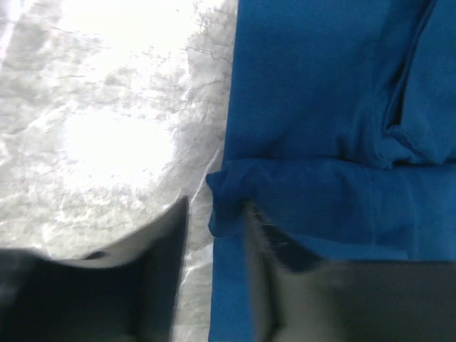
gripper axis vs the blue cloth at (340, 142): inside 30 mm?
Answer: no
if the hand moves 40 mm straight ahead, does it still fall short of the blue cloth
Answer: no
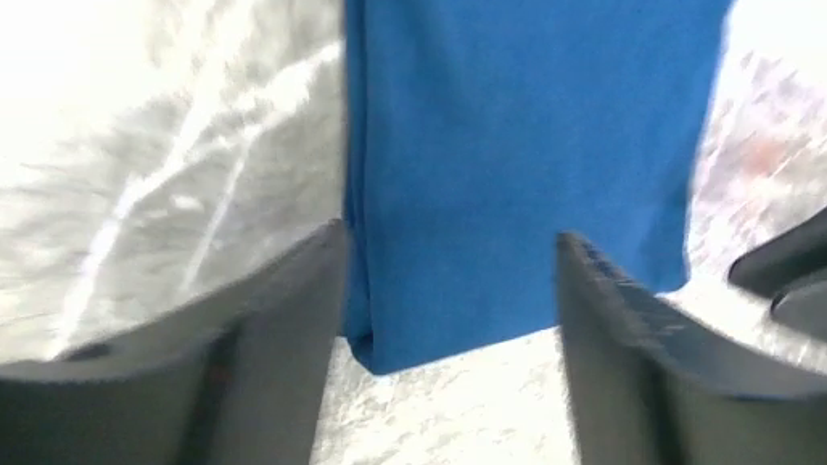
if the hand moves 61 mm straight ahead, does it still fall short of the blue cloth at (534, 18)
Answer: yes
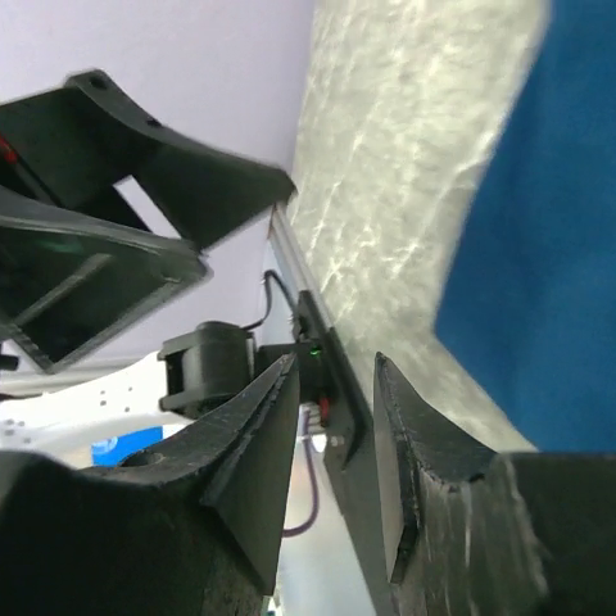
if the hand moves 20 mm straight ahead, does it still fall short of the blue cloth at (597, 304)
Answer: yes
